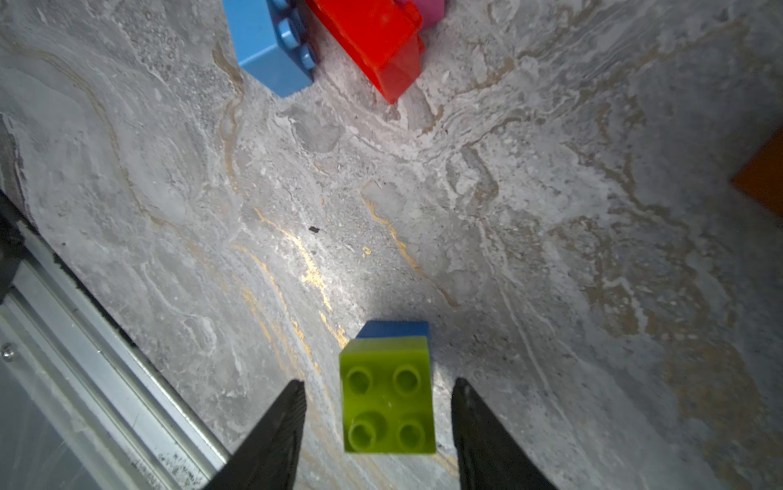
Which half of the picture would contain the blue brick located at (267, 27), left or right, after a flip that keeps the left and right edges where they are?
left

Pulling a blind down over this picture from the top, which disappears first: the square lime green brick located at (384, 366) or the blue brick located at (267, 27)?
the blue brick

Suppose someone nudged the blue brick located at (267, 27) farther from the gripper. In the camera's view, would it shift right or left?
left

